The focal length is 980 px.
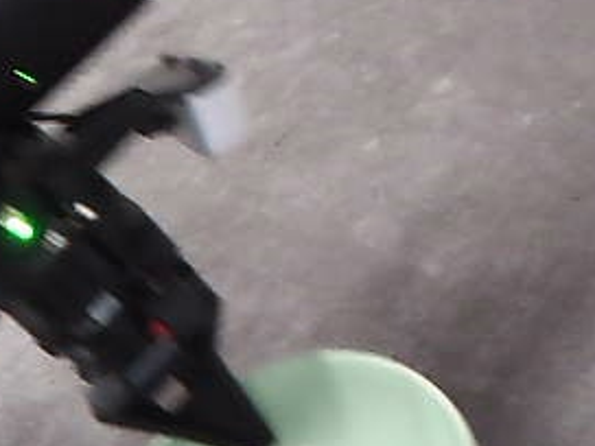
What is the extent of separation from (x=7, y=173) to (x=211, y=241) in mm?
360

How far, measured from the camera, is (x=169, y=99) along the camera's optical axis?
1.074 feet

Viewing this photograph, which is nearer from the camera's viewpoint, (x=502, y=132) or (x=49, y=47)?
(x=49, y=47)

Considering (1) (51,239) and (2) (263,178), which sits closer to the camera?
(1) (51,239)

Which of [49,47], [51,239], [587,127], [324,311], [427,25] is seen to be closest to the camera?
[49,47]

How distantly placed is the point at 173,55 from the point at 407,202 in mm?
336

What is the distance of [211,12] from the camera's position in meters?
0.918

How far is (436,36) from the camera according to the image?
759 mm

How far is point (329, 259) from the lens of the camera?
61.3 cm

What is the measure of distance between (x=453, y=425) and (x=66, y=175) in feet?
0.516

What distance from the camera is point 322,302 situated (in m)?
0.586

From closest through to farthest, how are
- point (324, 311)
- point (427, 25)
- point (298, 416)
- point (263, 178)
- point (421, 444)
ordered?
point (421, 444) → point (298, 416) → point (324, 311) → point (263, 178) → point (427, 25)

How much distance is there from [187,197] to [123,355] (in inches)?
15.33

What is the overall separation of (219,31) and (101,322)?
596 millimetres

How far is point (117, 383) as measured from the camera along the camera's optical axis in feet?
1.086

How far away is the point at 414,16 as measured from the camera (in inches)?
31.12

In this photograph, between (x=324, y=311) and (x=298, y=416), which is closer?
(x=298, y=416)

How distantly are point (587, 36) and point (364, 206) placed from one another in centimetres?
19.6

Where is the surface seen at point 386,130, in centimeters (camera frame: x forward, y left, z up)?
(69.4, -6.1, 6.3)

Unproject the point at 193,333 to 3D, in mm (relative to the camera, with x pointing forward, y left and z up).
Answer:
(335, 36, -38)

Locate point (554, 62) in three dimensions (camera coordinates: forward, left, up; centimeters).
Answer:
(68.6, -17.0, 10.6)

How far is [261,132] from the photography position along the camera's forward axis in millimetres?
744

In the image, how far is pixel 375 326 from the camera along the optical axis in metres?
0.556
